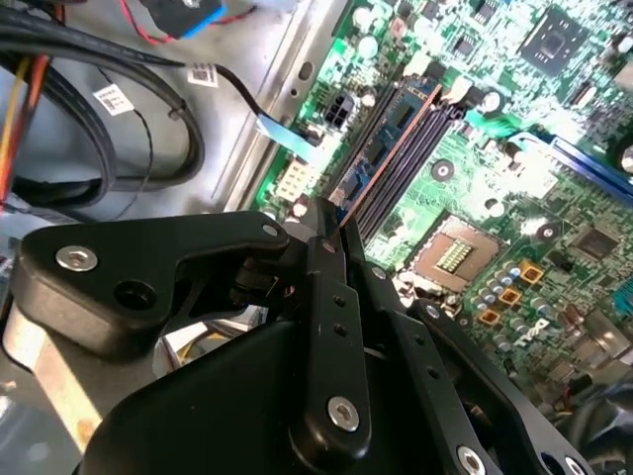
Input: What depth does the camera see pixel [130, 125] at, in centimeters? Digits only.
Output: 20.5
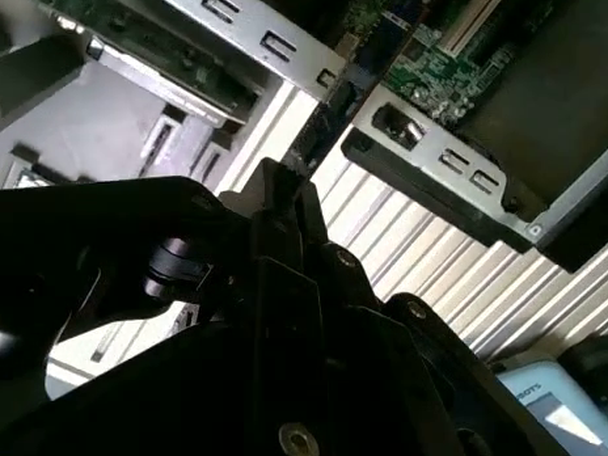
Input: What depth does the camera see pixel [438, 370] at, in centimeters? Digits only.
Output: 10.7
